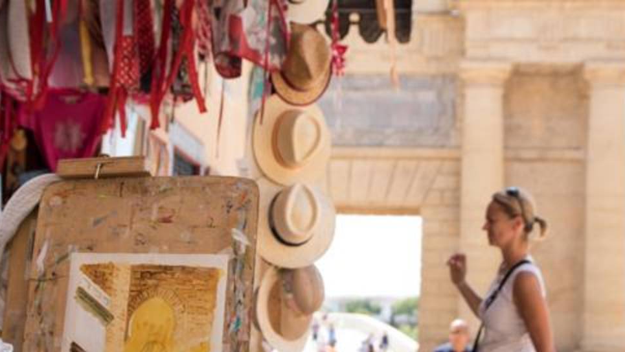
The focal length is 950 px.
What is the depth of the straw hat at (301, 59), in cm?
468.0
